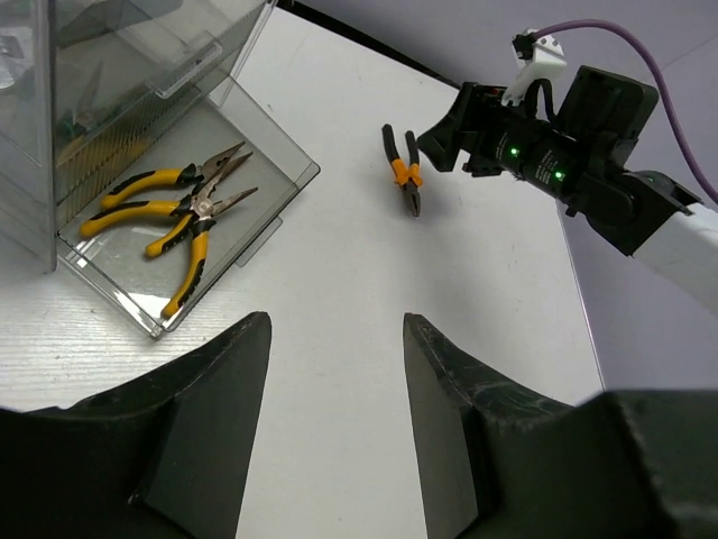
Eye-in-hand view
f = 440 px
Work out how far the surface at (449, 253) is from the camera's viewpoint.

approximately 25 in

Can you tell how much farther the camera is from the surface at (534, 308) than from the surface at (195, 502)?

approximately 24 in

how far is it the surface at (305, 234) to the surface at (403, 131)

approximately 10 in

